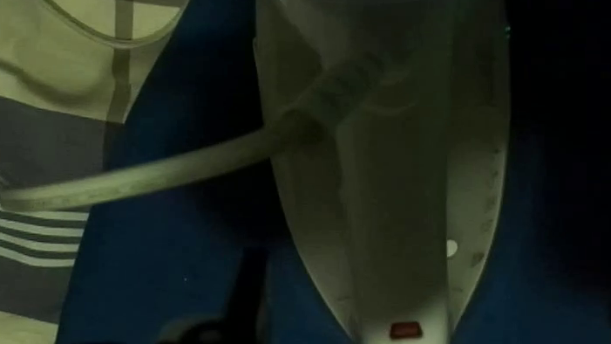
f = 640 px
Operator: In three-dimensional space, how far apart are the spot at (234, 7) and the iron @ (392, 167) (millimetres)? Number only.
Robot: 155
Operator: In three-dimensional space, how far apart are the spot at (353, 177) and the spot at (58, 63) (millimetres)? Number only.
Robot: 213
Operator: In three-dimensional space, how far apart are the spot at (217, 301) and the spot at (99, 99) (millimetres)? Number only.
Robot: 130
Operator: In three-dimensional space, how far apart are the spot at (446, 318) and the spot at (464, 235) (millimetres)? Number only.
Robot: 74
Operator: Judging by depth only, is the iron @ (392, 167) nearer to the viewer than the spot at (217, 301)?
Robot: Yes.
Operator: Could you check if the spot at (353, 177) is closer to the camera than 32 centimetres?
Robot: Yes.
